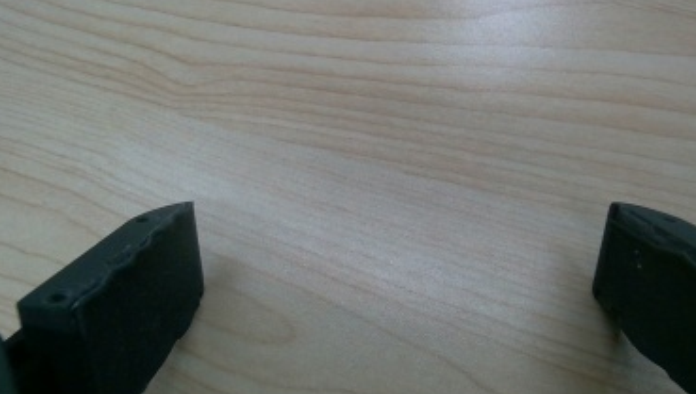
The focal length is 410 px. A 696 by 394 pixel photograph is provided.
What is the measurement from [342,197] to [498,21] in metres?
0.083

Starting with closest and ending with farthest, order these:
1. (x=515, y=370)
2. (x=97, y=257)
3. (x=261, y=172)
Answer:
(x=97, y=257) → (x=515, y=370) → (x=261, y=172)

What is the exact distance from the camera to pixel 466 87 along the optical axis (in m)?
0.122

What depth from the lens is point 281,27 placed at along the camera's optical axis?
0.445 feet

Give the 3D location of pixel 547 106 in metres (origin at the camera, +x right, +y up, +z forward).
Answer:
(0.059, 0.027, 0.119)

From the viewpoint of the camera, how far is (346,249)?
0.102 metres

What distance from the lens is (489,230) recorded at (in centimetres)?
10.3

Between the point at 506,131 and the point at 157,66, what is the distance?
10.8cm

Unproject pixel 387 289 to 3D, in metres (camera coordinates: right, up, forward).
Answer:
(0.009, -0.022, 0.097)

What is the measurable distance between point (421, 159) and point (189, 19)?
0.092 m

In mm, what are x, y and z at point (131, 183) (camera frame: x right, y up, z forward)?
(-58, 4, 111)

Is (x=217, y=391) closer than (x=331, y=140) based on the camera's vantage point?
Yes

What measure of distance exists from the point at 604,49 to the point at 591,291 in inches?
3.20

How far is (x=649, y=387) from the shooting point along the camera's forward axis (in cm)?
8.5

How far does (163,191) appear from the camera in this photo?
4.34 inches

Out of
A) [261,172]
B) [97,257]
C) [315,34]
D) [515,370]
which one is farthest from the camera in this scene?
[315,34]

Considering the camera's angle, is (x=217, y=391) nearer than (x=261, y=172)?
Yes

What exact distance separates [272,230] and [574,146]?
0.283 ft

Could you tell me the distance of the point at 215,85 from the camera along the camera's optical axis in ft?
0.412

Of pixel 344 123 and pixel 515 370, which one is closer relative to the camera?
pixel 515 370

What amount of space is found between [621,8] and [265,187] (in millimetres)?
135

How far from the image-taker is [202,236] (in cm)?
10.5

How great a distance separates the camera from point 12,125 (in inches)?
4.77
